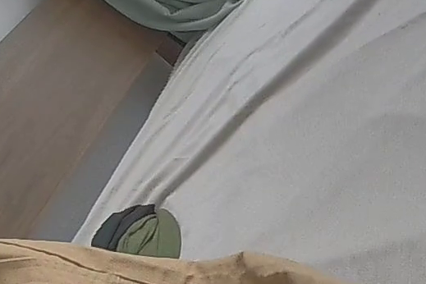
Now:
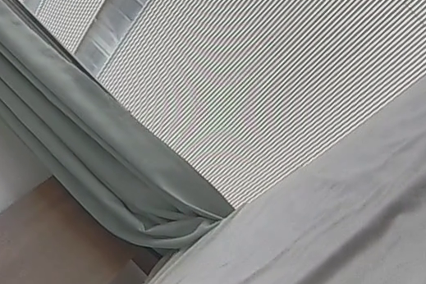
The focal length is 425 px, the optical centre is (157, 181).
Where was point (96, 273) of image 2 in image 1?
[129, 61]
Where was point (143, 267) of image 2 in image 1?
[167, 57]
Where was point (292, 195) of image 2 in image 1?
out of view
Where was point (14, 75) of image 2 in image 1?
out of view
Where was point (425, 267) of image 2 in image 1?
out of view
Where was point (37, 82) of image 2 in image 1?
out of view
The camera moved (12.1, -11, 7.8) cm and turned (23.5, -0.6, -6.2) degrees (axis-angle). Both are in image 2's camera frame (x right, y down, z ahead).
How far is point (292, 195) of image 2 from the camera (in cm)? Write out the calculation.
Same point in image 1: out of view, so can't triangulate
Depth by eye ≈ 89.1 cm
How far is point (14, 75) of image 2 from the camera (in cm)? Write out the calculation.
Same point in image 1: out of view, so can't triangulate
Depth by eye ≈ 132.6 cm
